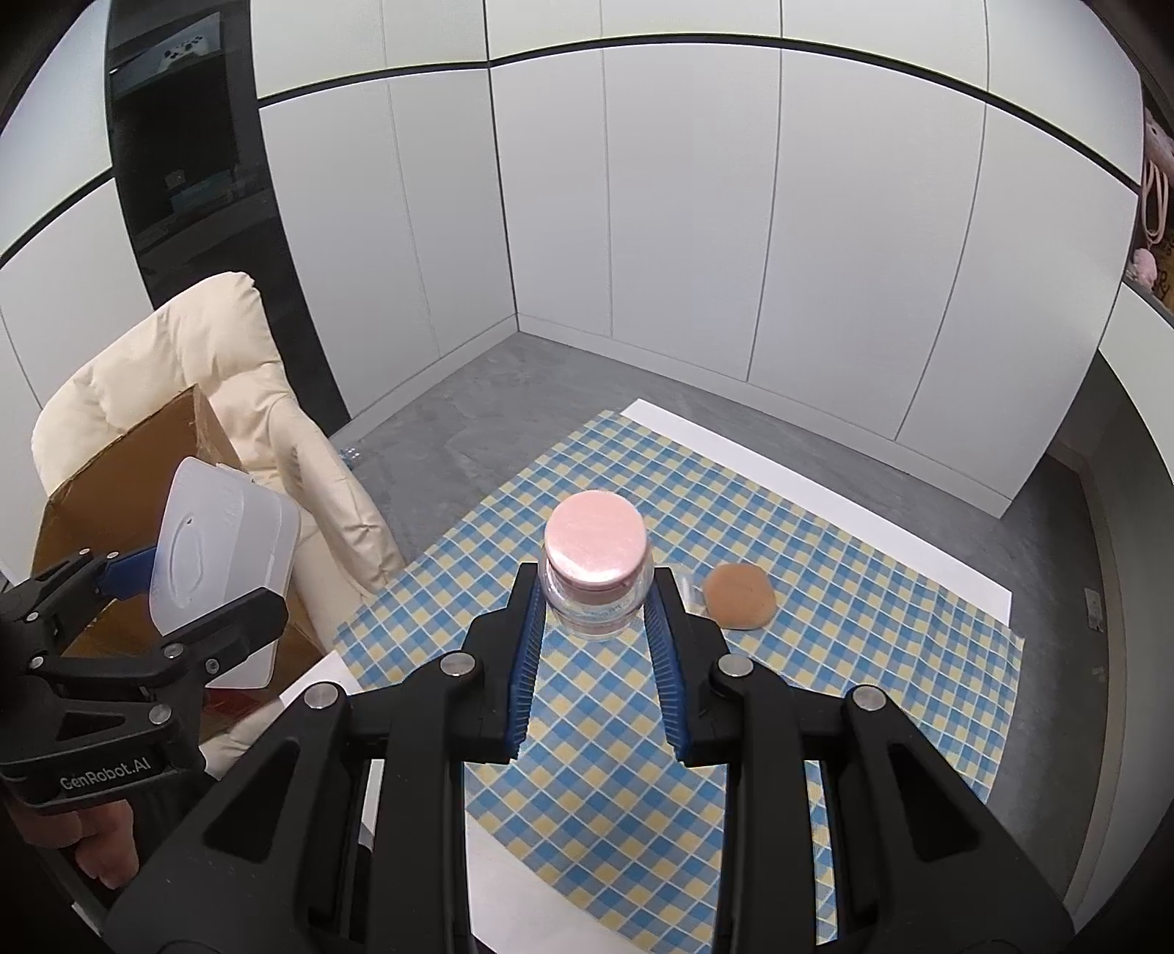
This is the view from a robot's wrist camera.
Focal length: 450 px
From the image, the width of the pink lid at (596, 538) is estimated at 0.021 metres.
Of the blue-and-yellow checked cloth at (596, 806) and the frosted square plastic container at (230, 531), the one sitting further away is the blue-and-yellow checked cloth.
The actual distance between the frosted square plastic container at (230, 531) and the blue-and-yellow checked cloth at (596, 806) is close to 0.294 metres.
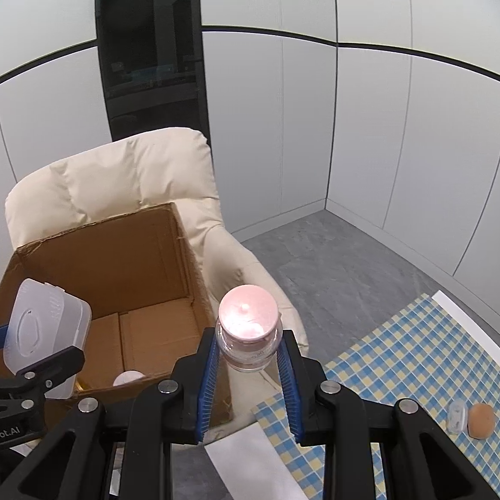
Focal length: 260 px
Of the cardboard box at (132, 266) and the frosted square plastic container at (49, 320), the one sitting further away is the cardboard box.
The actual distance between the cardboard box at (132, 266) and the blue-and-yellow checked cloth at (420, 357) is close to 0.526 metres.
